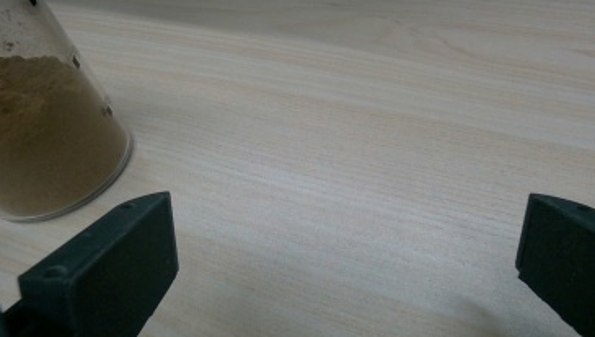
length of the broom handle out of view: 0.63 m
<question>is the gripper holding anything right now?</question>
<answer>no, the jaws are open with nothing between them.</answer>
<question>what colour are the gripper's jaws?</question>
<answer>black, or very dark</answer>
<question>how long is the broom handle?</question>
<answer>0.63 m</answer>
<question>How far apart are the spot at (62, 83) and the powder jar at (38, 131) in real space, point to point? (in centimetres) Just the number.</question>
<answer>2.2</answer>
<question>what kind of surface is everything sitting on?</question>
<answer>a pale wood-grain surface</answer>
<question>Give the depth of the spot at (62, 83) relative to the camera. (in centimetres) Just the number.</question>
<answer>15.4</answer>
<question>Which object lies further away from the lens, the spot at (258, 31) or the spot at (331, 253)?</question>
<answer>spot at (258, 31)</answer>
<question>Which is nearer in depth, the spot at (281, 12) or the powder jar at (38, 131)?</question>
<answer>powder jar at (38, 131)</answer>
